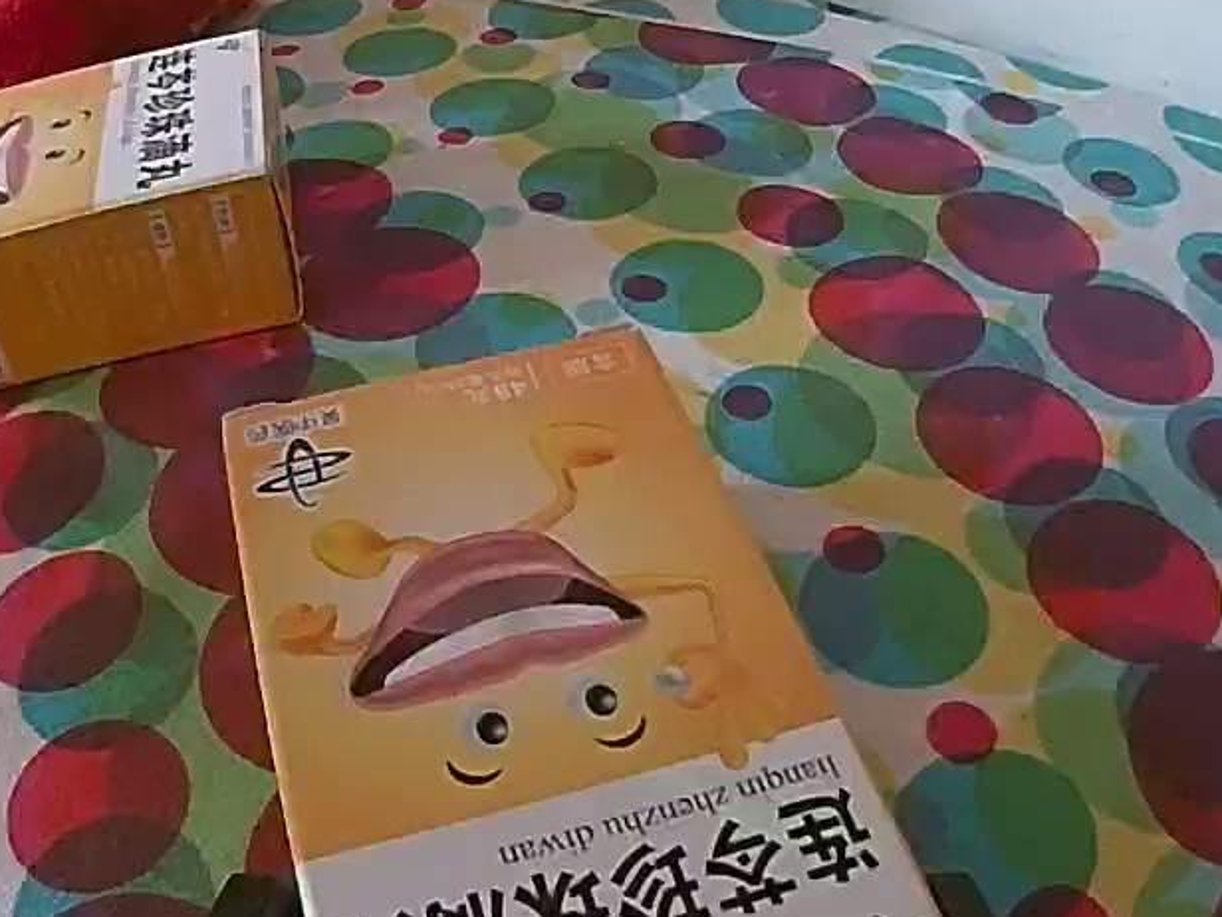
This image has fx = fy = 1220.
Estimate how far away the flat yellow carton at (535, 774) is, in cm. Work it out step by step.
True size ≈ 4.9 cm
Edge pixels: (290, 835), (833, 701)
Size in the image = √((833 − 290)² + (835 − 701)²) = 559 px
Depth = focal length × true size ÷ size in the image = 1220 × 4.9 ÷ 559 = 10.7 cm
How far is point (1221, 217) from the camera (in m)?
0.208
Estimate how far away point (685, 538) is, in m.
0.120
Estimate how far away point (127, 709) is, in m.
0.143
